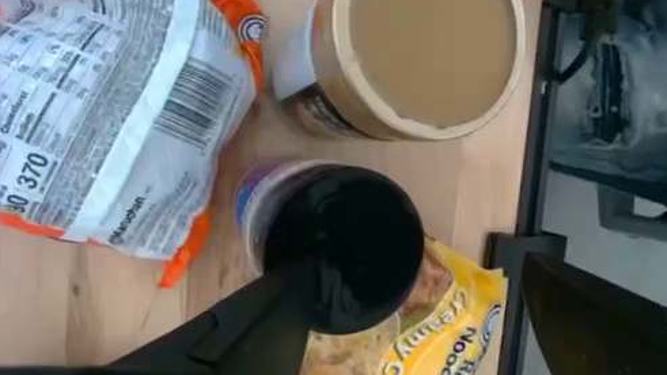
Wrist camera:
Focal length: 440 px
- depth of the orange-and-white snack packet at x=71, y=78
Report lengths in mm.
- 141 millimeters
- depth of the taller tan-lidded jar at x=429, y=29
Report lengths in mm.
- 105 millimeters
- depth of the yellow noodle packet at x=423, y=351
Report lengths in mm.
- 192 millimeters
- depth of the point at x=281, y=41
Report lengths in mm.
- 205 millimeters
